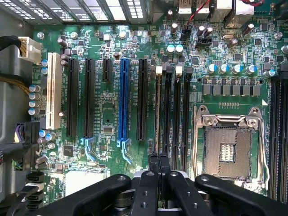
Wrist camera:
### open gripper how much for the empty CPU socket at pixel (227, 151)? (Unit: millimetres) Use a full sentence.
The estimated width of the empty CPU socket at pixel (227, 151) is 48 millimetres.

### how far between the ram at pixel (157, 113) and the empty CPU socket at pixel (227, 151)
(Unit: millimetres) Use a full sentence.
The estimated distance from the empty CPU socket at pixel (227, 151) to the ram at pixel (157, 113) is 87 millimetres.

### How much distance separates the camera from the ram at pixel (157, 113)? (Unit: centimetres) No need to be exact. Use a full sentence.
The distance from the camera to the ram at pixel (157, 113) is 20 centimetres.

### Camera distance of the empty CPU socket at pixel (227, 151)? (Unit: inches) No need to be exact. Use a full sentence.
The empty CPU socket at pixel (227, 151) sits 8 inches from the camera.

